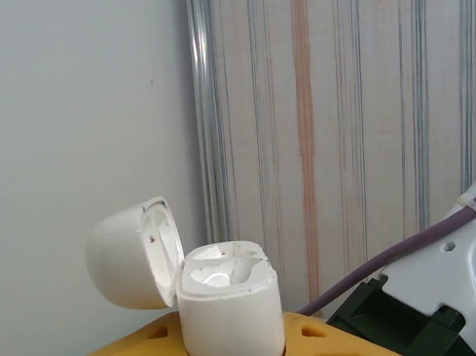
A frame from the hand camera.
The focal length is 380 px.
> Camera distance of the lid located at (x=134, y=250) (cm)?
The range from the camera to the lid located at (x=134, y=250) is 7.2 centimetres.
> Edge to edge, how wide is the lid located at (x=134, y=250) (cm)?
To grasp the lid located at (x=134, y=250), the gripper must open about 2.2 centimetres.
